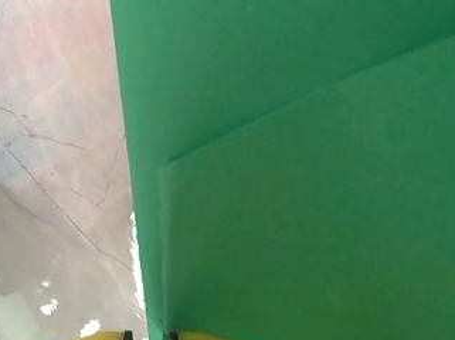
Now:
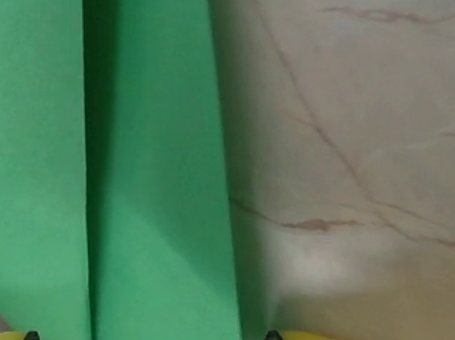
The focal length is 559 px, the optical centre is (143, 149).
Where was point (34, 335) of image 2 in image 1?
on the gripper
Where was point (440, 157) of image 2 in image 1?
out of view
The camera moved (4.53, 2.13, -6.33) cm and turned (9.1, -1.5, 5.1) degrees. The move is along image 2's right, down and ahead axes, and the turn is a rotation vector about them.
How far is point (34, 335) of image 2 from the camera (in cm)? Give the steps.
Match in image 1: it moves with the camera, so can't triangulate
Depth by eye: about 8.8 cm
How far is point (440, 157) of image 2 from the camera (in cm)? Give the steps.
Match in image 1: out of view, so can't triangulate
Depth by eye: about 6.2 cm
